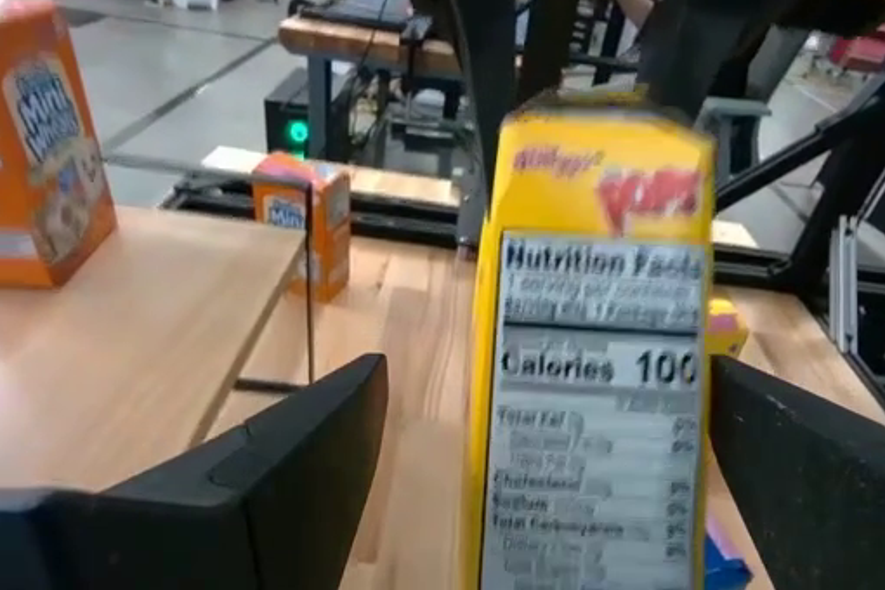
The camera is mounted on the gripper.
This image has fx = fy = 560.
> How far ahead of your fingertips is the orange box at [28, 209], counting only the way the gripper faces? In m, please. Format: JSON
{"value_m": 0.147}
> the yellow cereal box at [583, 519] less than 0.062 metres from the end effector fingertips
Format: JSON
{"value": true}
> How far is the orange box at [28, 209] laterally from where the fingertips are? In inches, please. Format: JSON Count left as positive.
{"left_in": 8.7}
